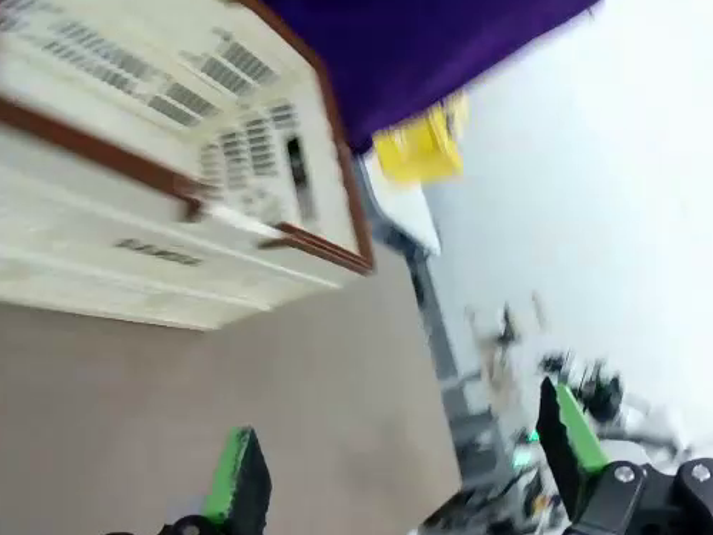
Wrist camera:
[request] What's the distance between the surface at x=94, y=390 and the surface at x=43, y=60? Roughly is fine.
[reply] About 32 cm.
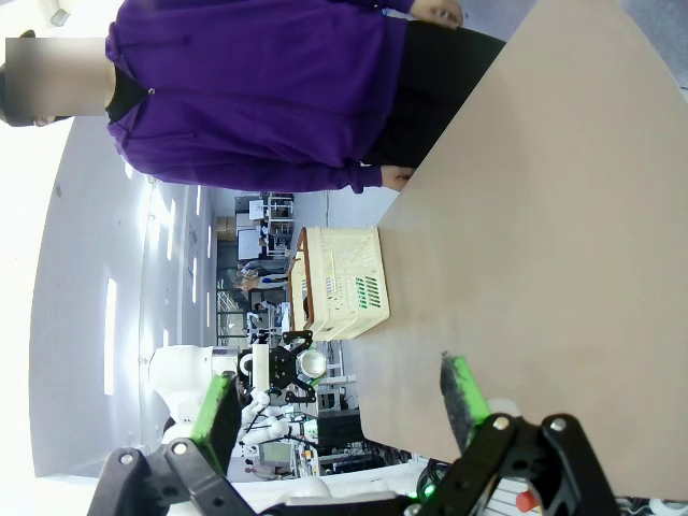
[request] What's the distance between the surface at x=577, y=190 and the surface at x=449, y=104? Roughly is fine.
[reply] About 41 cm.
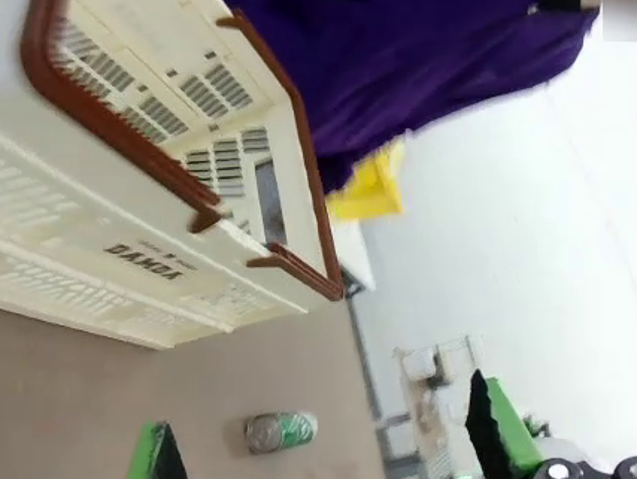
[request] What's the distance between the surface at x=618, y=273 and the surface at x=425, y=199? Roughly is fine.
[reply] About 178 cm.
